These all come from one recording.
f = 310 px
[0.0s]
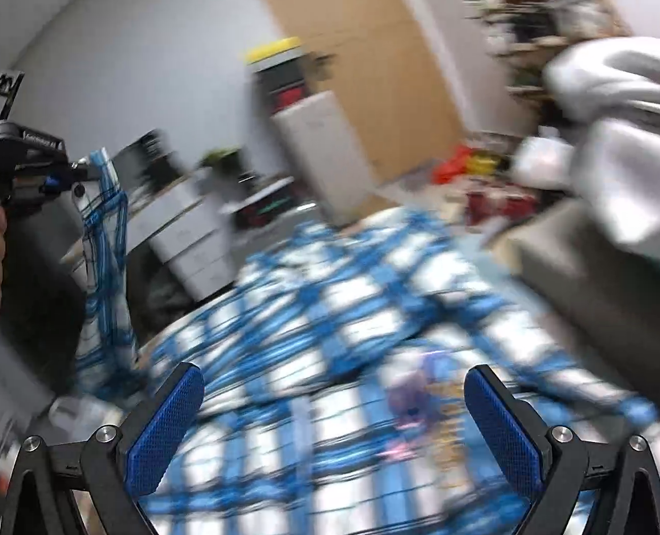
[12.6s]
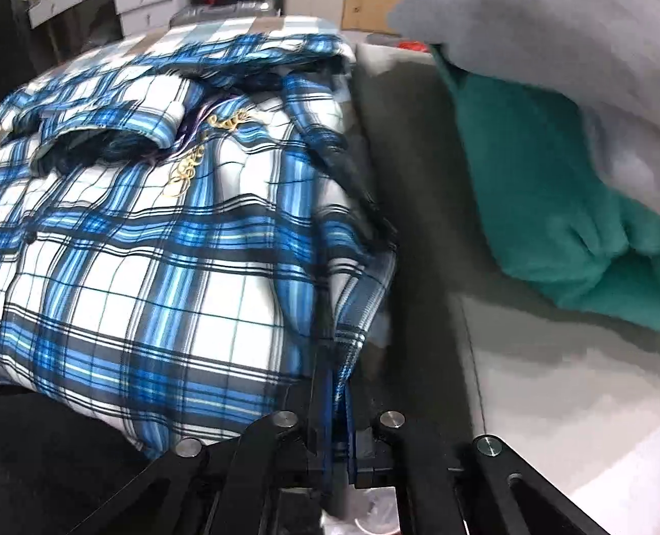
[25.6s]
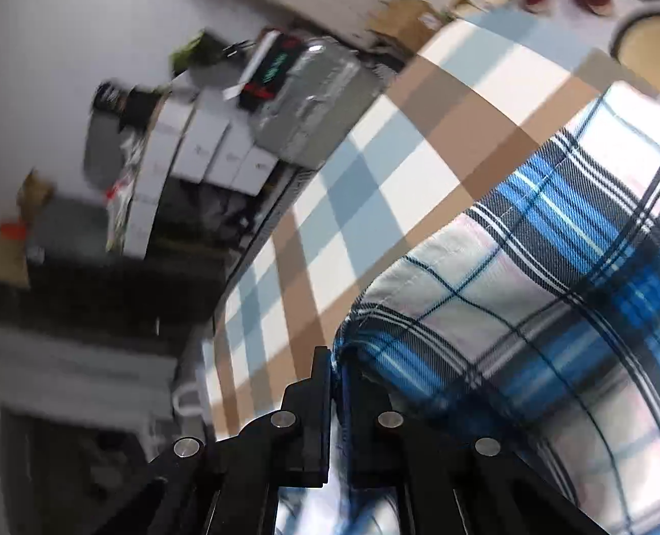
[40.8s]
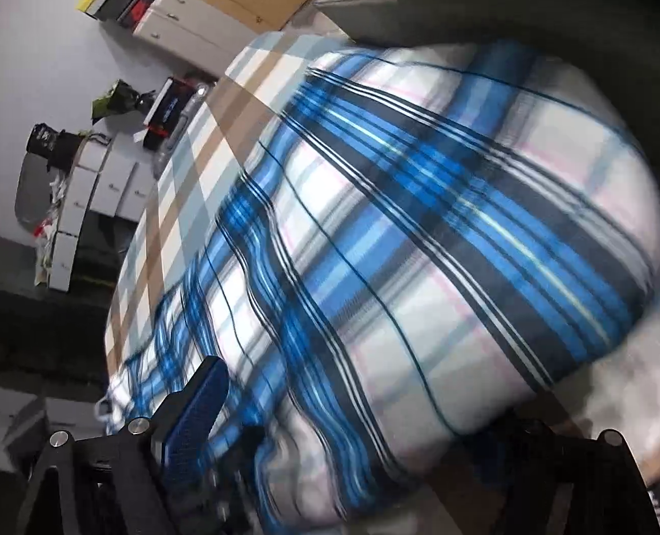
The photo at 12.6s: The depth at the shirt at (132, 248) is 0.17 m.
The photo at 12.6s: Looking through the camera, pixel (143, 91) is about 0.21 m away.
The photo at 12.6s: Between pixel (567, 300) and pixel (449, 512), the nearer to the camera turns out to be pixel (449, 512).
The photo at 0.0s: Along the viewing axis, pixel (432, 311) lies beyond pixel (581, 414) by 0.16 m.
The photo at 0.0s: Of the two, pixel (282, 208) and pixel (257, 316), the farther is pixel (282, 208).
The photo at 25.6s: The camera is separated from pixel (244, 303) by 0.41 m.
